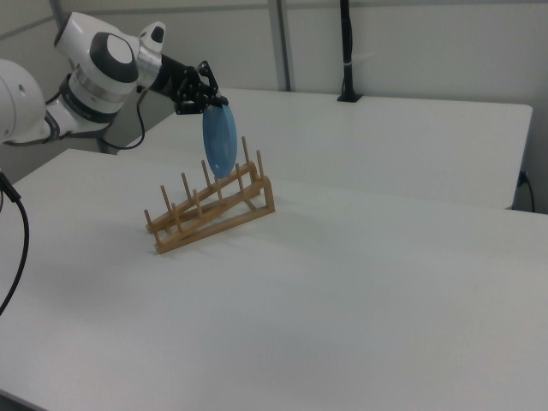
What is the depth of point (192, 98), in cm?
109.2
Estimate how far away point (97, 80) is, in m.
0.871
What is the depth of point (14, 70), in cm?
69.0
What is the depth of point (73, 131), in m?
0.907
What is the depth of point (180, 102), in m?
1.107
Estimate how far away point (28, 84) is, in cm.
69.7
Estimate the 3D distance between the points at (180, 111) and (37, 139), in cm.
35.6
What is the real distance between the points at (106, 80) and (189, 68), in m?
0.232
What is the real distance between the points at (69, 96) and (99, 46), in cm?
10.3
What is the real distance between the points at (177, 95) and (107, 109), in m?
0.200
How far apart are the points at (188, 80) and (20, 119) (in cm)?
43.2
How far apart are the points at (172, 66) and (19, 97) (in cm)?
39.4
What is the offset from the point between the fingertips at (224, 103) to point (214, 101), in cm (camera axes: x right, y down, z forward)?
-2.1, 0.0, -1.9
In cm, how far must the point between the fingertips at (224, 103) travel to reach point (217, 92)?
3.7
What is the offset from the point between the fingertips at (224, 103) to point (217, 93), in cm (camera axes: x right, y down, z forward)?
-1.3, -1.4, -3.2
